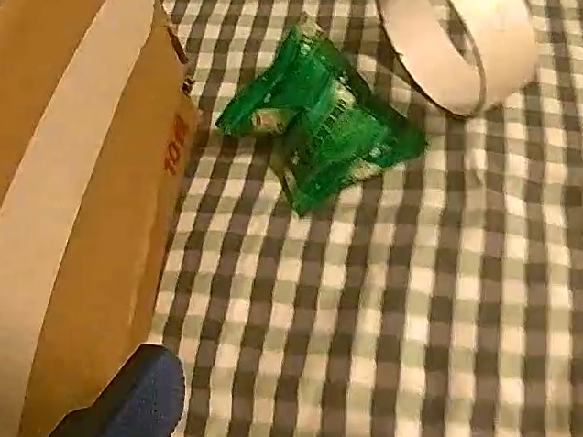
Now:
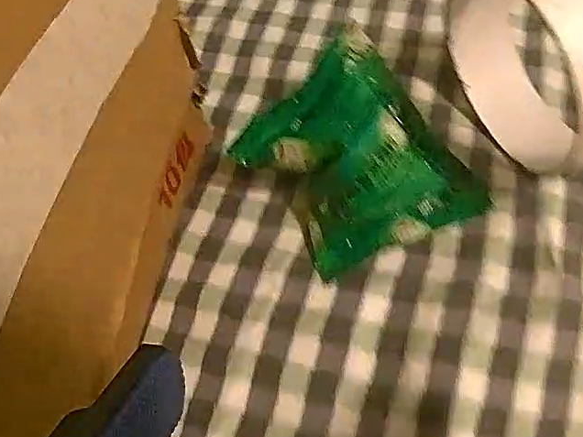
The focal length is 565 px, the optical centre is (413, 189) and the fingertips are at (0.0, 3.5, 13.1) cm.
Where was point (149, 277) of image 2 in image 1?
[162, 232]
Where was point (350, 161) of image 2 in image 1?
[311, 120]
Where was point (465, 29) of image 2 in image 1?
[393, 11]
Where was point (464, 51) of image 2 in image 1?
[395, 29]
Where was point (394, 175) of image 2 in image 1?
[347, 128]
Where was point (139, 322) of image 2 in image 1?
[157, 268]
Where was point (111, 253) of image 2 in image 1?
[130, 225]
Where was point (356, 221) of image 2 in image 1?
[321, 167]
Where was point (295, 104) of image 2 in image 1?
[265, 83]
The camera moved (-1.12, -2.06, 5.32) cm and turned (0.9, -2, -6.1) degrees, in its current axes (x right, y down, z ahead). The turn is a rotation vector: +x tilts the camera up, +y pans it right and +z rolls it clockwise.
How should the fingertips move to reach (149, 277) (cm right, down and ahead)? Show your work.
In image 1: (162, 232)
Lens distortion: too large to triangulate
Depth by eye ≈ 17.4 cm
Right of the camera ≈ -8.9 cm
Down from the camera ≈ 3.0 cm
From the fingertips = (right, down, depth) − fingertips = (-8.9, 3.0, 17.4) − (0.0, 3.5, 13.1) = (-8.9, -0.5, 4.3) cm
Between the fingers? no
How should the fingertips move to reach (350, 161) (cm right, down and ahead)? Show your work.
In image 1: (311, 120)
Lens distortion: small
Without the rotation = (311, 120) rotated by (-0.9, 2, 6.1) degrees = (339, 120)
Shift in y = 120 − 161 = -41 px
Pixels from centre = 120 − 189 = -69 px
Depth = (focal length × move down − pixels from centre × move ahead) ÷ shift = (565 × (-2.06) − (-69) × 5.32) ÷ (-41) = (-1163.9 − (-367.08)) ÷ (-41) = -796.82 ÷ (-41) = 19.4 cm
Right of the camera = (x − centre x) × depth ÷ focal length = (350 − 413) × 19.4 ÷ 565 = -2.2 cm
Down from the camera = (y − centre y) × depth ÷ focal length = (161 − 189) × 19.4 ÷ 565 = -1.0 cm
From the fingertips = (right, down, depth) − fingertips = (-2.2, -1.0, 19.4) − (0.0, 3.5, 13.1) = (-2.2, -4.5, 6.3) cm
Between the fingers? no
